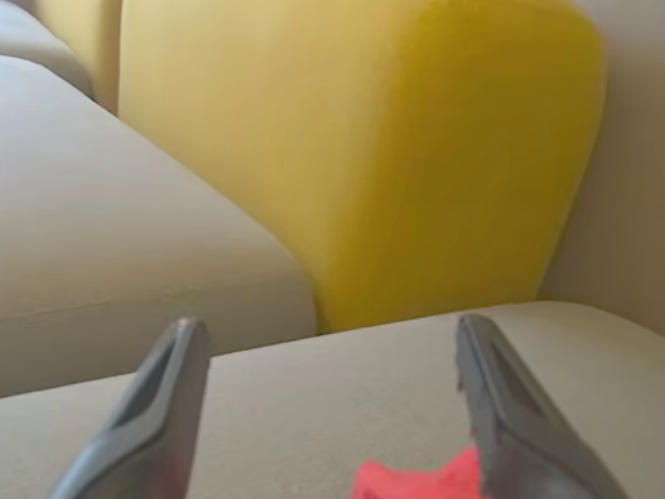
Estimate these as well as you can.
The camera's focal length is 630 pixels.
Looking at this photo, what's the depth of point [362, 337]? ~54.4cm
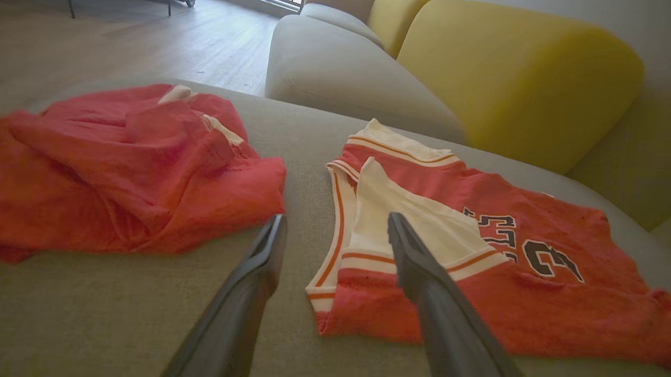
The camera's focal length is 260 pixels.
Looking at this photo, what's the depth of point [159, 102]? ~23.2cm
